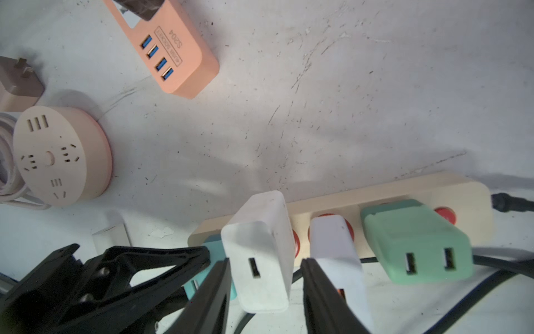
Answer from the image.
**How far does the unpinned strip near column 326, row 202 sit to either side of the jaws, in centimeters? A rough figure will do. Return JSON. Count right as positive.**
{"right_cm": 5}

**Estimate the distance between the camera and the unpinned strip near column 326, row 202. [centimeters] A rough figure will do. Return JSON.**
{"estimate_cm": 17}

